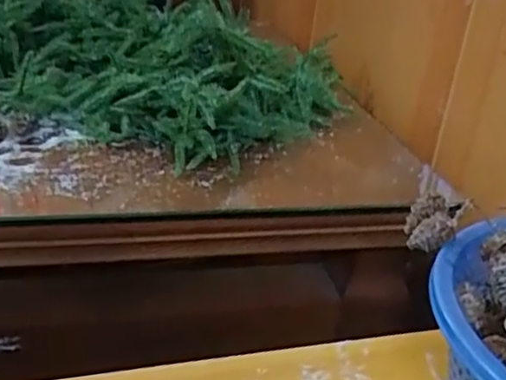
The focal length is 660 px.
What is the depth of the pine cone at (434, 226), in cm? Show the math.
Edges: (410, 206), (473, 206)
True size ~ 4.6 cm
Size in the image = 473 - 410 = 63 px
Distance from the camera = focal length * true size / size in the image = 660 * 4.6 / 63 = 48.2 cm
